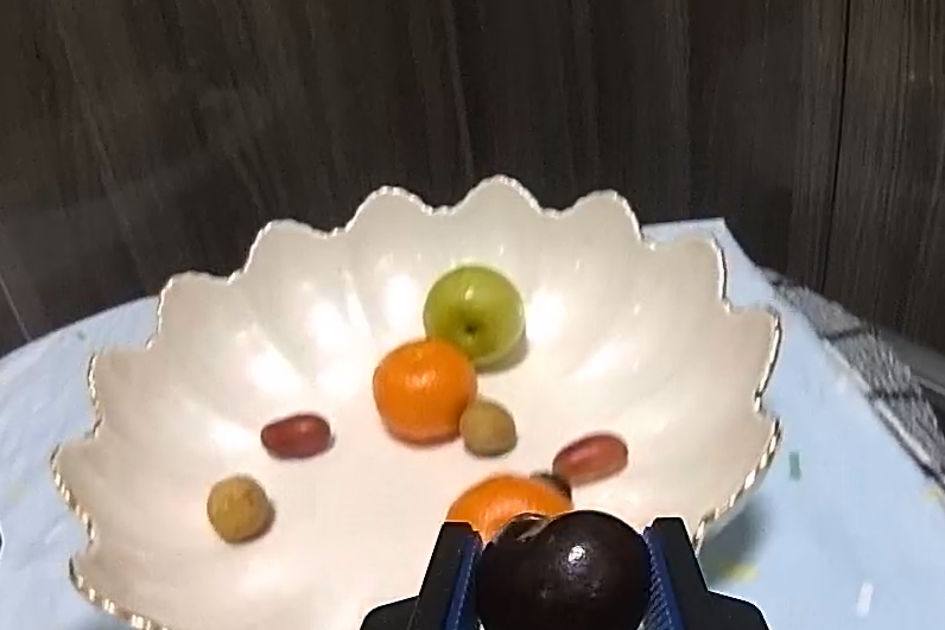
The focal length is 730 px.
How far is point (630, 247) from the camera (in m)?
0.340
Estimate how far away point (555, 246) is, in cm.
36.2
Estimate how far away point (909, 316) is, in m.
0.409
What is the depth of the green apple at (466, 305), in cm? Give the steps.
Actual span ≈ 5.1 cm
Opposite edges: (433, 284), (524, 344)
Span in the image = √((524 - 433)² + (344 - 284)²) = 109 px
Depth = focal length · actual span / span in the image = 730 · 5.1 / 109 = 34.2 cm
